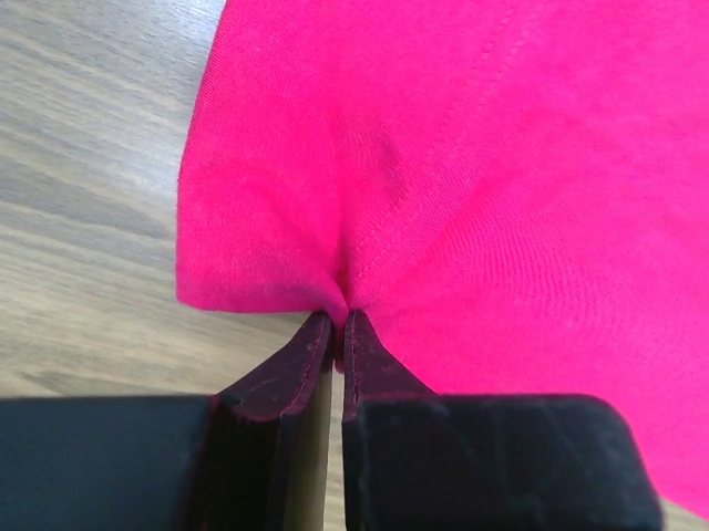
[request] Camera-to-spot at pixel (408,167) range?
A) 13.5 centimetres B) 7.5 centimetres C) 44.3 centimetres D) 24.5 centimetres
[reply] A)
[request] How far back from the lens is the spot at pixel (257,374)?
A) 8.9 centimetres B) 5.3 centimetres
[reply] A)
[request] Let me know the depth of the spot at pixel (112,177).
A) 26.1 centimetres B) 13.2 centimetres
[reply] B)
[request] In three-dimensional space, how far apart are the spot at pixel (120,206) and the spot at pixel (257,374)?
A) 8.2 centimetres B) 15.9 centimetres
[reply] A)
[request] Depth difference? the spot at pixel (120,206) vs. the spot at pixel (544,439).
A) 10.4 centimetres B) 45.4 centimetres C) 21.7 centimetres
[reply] A)
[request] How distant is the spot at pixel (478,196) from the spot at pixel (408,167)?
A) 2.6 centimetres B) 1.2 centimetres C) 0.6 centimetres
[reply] A)
